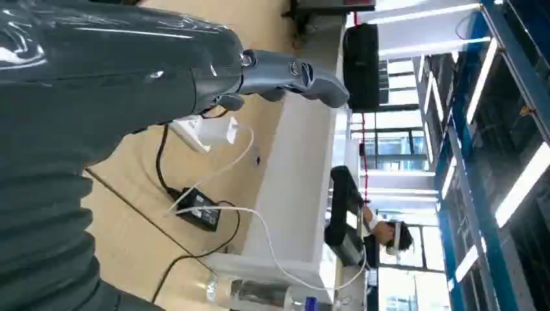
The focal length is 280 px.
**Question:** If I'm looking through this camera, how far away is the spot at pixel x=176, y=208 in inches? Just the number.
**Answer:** 18.8

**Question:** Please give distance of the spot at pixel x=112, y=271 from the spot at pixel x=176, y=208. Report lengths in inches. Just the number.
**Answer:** 5.4

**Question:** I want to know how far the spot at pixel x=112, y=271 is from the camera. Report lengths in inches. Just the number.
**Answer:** 14.4

